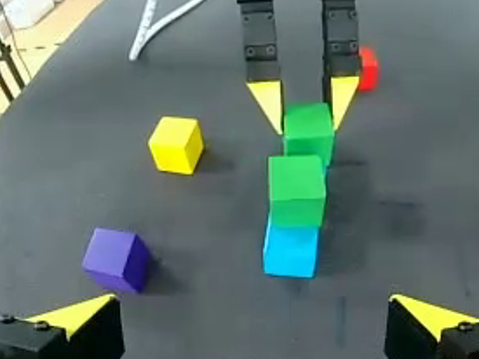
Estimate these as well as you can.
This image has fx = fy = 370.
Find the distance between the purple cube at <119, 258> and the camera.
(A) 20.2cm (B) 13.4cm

(A)

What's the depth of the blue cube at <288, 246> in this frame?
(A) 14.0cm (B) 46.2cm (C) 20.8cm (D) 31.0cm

(C)

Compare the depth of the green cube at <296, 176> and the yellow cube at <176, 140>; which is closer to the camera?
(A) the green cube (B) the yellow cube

(A)

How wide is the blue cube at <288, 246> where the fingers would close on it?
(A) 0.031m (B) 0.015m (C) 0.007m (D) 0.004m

(A)

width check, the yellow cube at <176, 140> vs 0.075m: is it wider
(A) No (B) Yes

(A)

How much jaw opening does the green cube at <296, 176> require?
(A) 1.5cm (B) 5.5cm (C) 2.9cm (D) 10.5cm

(C)

